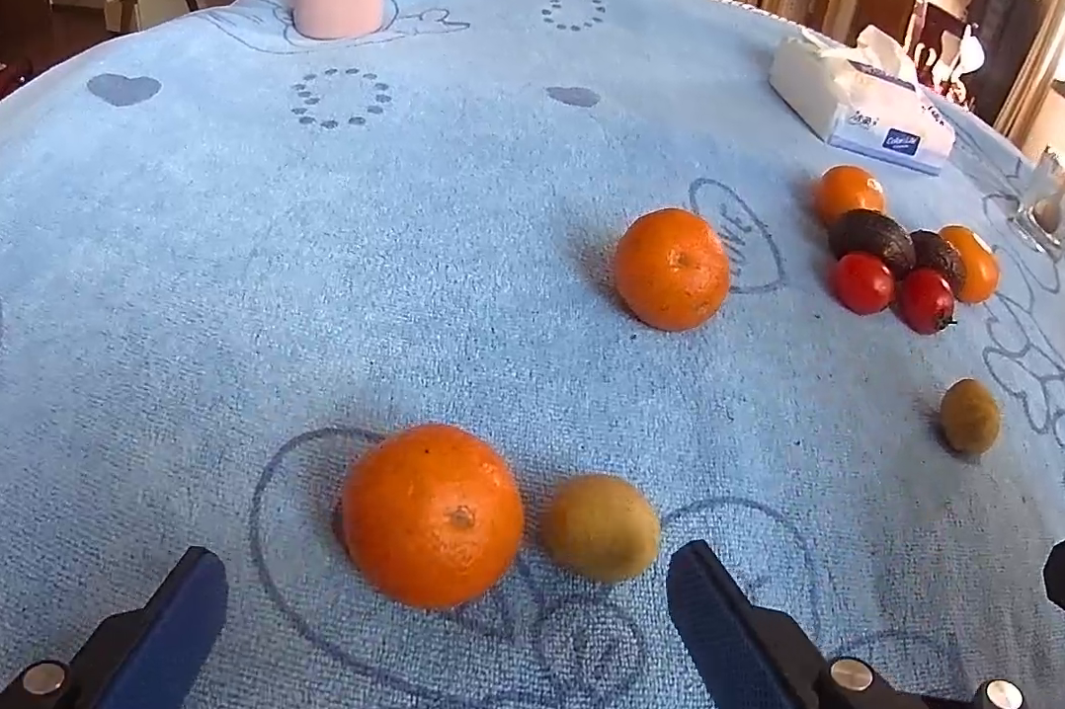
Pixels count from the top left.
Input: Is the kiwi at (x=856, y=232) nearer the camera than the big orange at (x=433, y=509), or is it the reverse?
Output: The big orange, by the look of it.
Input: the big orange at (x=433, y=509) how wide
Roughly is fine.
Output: Roughly 4 cm.
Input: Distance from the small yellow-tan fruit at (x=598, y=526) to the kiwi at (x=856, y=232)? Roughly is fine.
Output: 19 cm or so.
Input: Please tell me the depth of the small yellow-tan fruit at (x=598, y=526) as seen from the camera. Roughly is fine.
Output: 13 cm, roughly.
